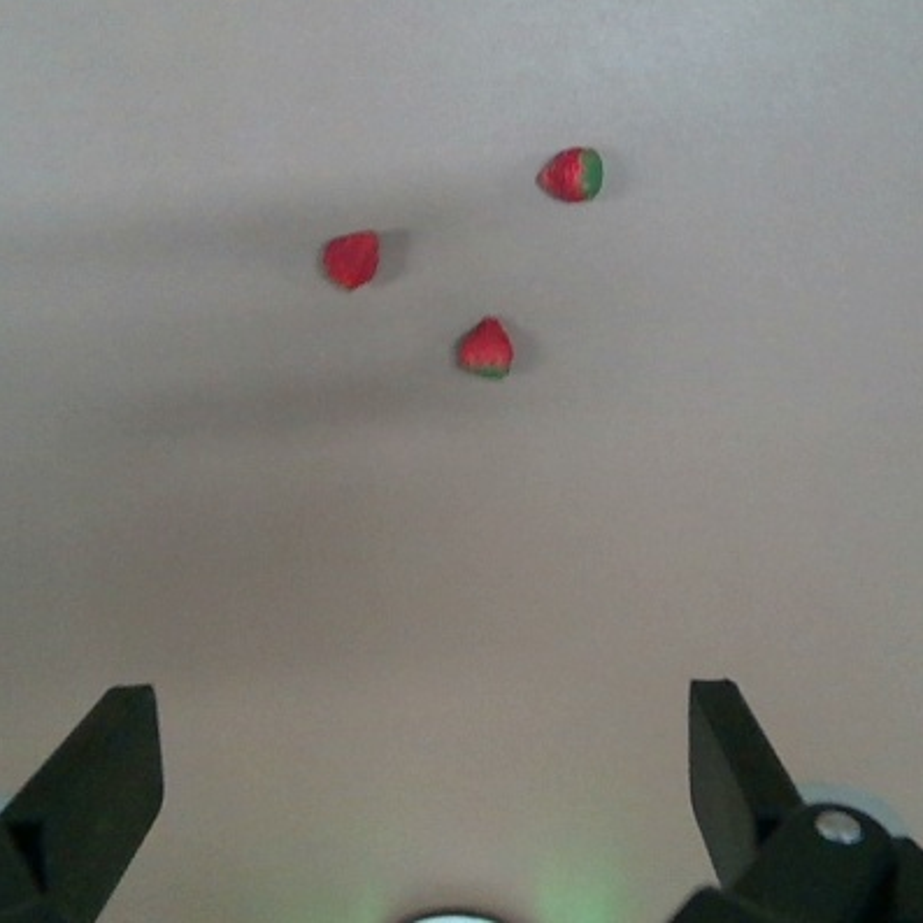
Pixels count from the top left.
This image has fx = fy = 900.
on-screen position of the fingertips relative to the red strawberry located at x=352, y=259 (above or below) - below
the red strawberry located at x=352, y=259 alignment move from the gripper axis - 6.5 centimetres left; 8.1 centimetres up
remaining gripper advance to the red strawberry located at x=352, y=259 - 39.0 centimetres
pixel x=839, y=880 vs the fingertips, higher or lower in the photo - lower
